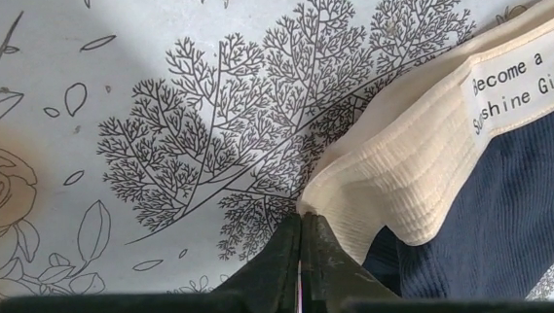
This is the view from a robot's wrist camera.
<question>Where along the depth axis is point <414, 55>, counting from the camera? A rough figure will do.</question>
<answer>6 inches</answer>
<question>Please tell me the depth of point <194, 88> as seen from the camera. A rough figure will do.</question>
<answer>5 inches</answer>
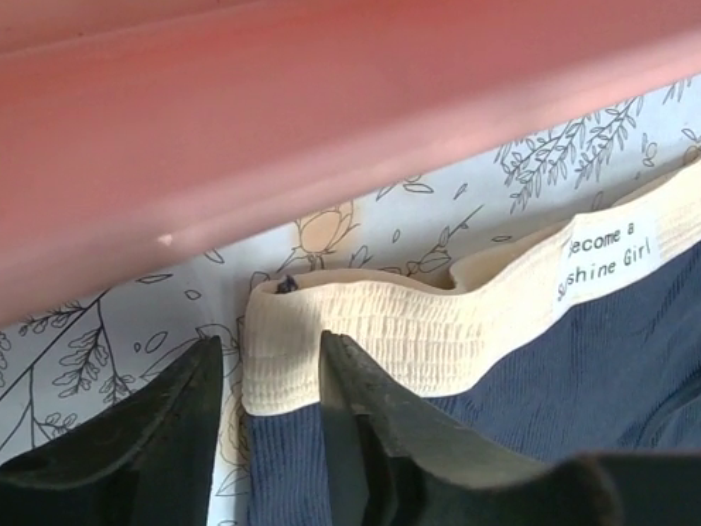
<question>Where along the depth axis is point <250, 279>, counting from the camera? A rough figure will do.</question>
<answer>6 inches</answer>
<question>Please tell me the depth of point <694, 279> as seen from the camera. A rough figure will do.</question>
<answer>10 inches</answer>
